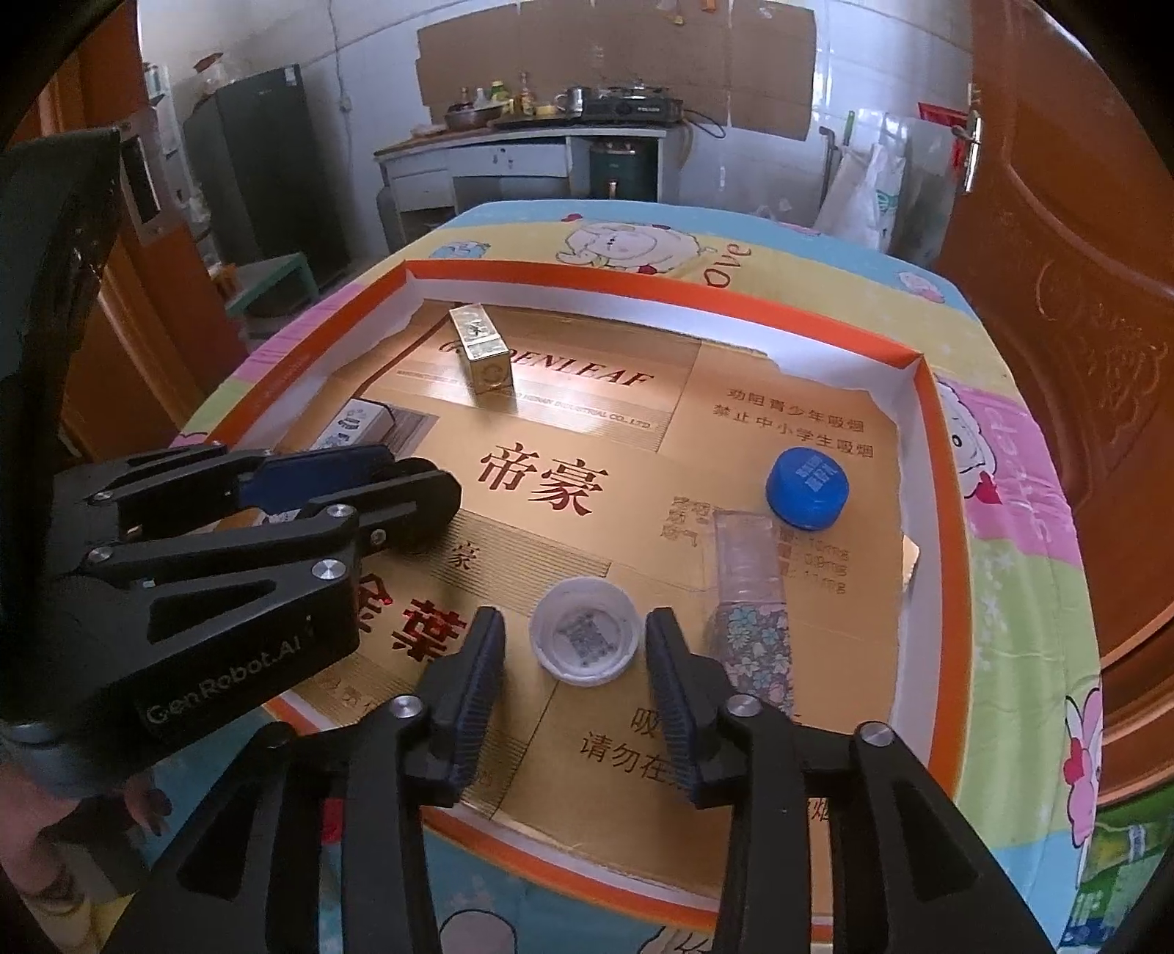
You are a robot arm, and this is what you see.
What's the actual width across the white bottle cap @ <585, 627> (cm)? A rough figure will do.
3 cm
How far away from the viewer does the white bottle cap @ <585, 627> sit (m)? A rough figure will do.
0.13 m
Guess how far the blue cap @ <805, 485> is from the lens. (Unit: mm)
139 mm
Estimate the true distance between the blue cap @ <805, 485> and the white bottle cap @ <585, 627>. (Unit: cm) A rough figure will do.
9 cm
